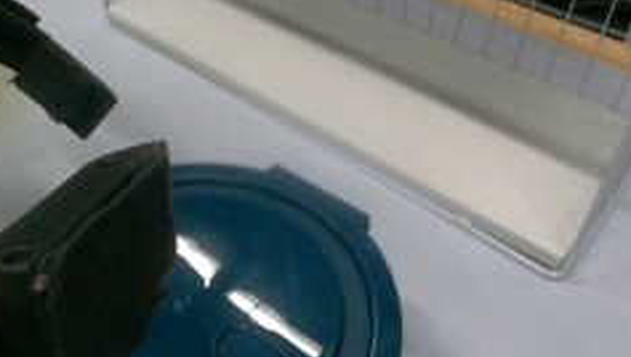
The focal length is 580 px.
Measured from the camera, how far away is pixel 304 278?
211mm

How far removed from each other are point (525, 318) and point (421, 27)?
0.948 ft

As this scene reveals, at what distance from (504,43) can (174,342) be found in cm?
39.1

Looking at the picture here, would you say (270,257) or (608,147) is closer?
(270,257)

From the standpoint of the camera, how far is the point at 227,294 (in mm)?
205

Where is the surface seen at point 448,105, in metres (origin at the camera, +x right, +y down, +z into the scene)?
(0.091, -0.050, 0.386)

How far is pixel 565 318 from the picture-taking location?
0.279 metres

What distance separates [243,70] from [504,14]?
0.875 ft

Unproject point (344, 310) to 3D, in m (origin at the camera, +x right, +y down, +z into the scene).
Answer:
(0.011, 0.045, 0.201)

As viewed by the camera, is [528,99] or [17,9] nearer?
[17,9]

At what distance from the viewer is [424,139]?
0.358 metres

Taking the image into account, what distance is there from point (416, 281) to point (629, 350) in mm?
104

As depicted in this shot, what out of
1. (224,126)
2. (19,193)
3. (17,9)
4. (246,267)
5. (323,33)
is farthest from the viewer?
(323,33)

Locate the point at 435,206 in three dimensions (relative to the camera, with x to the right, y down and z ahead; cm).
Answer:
(6.9, 1.6, 32.9)

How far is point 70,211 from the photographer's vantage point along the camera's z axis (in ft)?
0.240

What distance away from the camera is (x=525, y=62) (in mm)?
454

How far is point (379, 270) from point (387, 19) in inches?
12.24

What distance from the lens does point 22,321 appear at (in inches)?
2.53

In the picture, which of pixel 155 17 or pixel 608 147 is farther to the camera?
pixel 155 17

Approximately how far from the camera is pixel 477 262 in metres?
0.304

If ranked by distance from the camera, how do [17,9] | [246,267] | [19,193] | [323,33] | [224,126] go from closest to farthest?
[246,267] < [17,9] < [19,193] < [224,126] < [323,33]

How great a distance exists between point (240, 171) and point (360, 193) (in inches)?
4.33

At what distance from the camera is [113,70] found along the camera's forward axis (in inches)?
16.74
